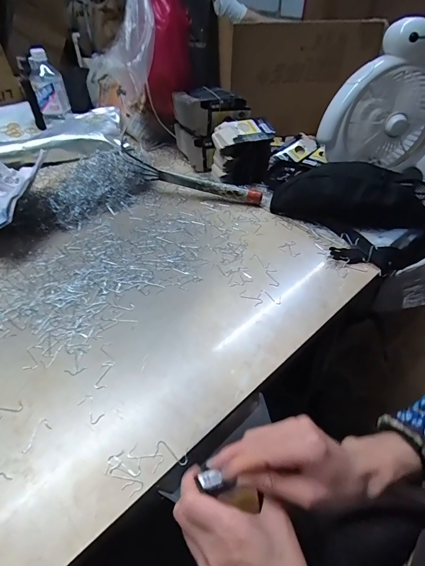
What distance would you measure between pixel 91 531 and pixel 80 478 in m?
0.046

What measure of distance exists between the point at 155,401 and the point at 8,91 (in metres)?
2.372

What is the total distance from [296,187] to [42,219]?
0.468 metres

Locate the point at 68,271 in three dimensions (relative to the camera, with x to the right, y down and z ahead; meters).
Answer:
(-0.231, -0.019, 0.508)

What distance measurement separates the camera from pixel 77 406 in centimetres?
35.7

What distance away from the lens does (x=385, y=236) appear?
54.6 cm

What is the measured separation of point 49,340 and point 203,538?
0.296 m

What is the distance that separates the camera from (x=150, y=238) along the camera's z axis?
1.858 ft

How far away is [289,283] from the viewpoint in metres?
0.492

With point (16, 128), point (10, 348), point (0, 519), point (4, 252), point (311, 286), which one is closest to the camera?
point (0, 519)

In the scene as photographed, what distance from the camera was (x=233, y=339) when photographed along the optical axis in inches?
16.48

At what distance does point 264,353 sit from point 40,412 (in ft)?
0.879

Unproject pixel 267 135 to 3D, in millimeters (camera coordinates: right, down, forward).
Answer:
(113, -304, 653)

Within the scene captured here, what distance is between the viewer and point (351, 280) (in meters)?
0.499

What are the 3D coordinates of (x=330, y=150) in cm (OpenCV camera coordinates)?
(24.4, -27.3, 65.3)

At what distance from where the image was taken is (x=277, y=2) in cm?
191.3

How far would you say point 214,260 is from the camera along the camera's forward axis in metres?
0.524

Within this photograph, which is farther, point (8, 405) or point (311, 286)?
point (311, 286)

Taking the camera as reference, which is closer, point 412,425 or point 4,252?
point 412,425

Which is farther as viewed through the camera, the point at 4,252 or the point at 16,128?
the point at 16,128

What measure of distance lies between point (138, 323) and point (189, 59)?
2.012 ft

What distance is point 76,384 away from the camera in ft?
1.234

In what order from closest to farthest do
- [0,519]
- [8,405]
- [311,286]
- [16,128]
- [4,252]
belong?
[0,519] < [8,405] < [311,286] < [4,252] < [16,128]
